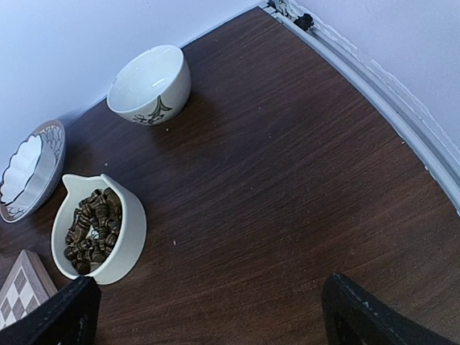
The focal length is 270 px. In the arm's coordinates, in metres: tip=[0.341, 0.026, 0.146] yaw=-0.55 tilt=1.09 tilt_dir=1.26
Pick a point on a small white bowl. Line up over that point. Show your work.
Small white bowl: pixel (126, 252)
Going straight down, the gripper lands at: (283, 304)
Error right in the image ~ -0.147 m
Error up in the image ~ 0.058 m
Image right, in the arm's axes = (cos(yaw), sin(yaw)) = (cos(-0.55), sin(-0.55)) = (0.853, -0.523)
Image up, in the arm's axes = (-sin(yaw), cos(yaw)) = (0.523, 0.853)
Move = error right * image right + error up * image up = -0.147 * (0.853, -0.523) + 0.058 * (0.523, 0.853) = (-0.095, 0.126) m
New position = tip + move = (0.341, 0.026) + (-0.095, 0.126) = (0.246, 0.152) m
Distance to move = sqrt((-0.095)**2 + 0.126**2) = 0.158 m
Already lined up (within 0.02 m)? 0.158 >= 0.02, so no
